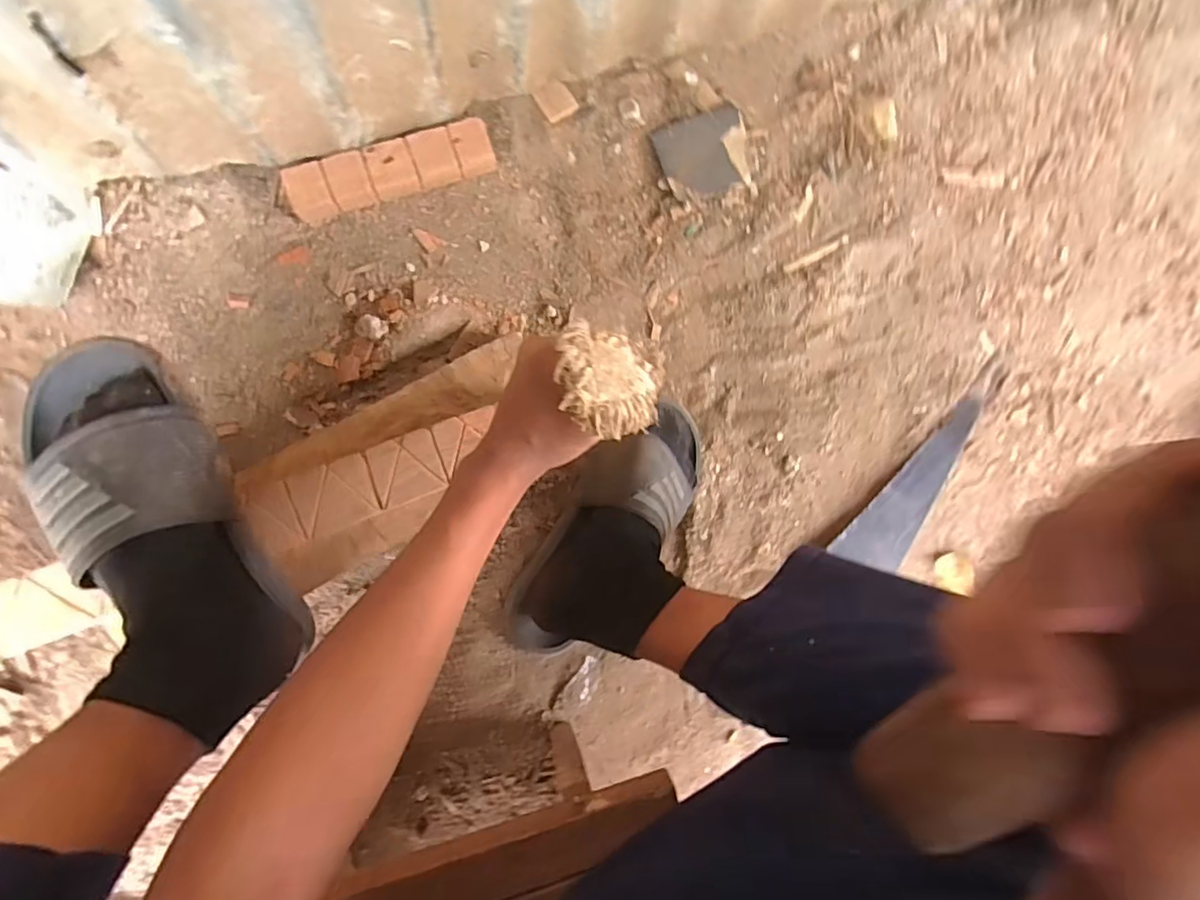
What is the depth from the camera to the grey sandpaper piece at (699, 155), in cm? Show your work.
Opposite edges: (656, 160), (744, 130)
Actual span parallel to the image plane ≈ 9.5 cm
Span in pixels = √((744 - 656)² + (160 - 130)²) = 93 px
Focal length ≈ 600 px
Depth = focal length · actual span / span in pixels = 600 · 9.5 / 93 = 61.3 cm
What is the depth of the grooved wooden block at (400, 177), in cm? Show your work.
Opposite edges: (286, 202), (491, 142)
Actual span parallel to the image plane ≈ 19.8 cm
Span in pixels = √((491 - 286)² + (202 - 142)²) = 214 px
Depth = focal length · actual span / span in pixels = 600 · 19.8 / 214 = 55.5 cm
